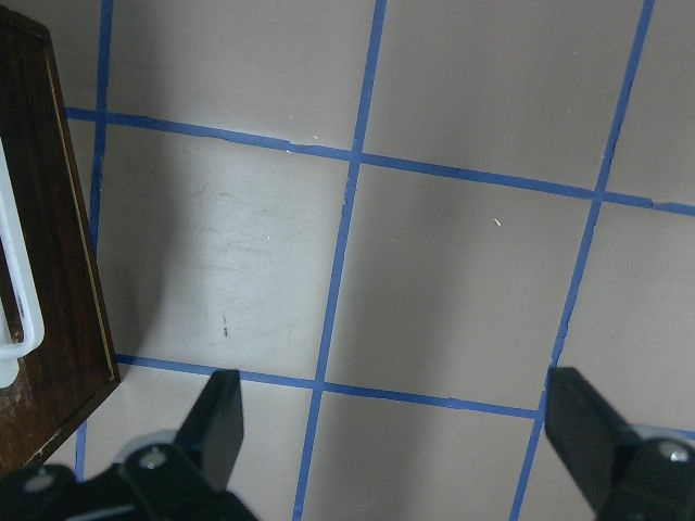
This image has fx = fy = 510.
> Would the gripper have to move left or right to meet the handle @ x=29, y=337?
left
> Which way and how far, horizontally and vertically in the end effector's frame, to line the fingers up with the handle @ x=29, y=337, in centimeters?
22.9 cm left, then 4.8 cm down
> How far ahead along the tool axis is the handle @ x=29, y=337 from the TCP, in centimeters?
16.1 cm
